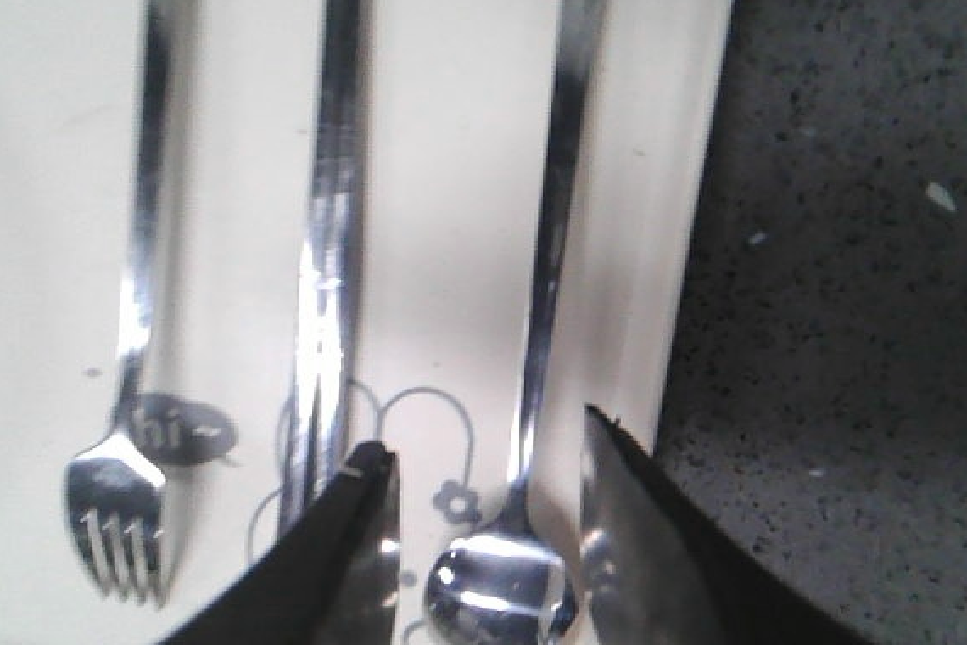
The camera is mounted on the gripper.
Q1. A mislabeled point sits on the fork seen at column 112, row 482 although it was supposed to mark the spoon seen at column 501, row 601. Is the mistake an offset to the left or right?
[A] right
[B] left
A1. B

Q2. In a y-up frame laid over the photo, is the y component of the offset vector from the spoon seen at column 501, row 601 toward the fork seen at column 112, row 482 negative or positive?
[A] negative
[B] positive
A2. B

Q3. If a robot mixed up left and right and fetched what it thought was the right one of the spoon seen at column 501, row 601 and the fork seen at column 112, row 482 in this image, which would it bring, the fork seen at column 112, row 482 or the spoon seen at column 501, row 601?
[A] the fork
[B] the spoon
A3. A

